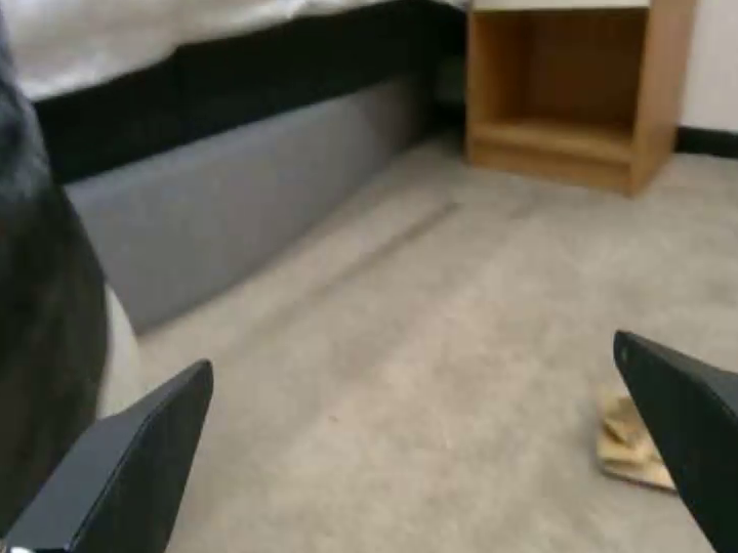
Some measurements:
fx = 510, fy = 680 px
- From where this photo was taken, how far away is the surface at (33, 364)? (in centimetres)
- The camera is 22.3 cm from the surface at (33, 364).
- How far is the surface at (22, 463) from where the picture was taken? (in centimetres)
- That's 21.9 cm.
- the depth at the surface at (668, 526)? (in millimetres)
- Its depth is about 431 mm.
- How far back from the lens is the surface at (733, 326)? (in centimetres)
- Roughly 65.6 cm.
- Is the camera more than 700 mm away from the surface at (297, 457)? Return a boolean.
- false
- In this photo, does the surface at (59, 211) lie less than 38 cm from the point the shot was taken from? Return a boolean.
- true
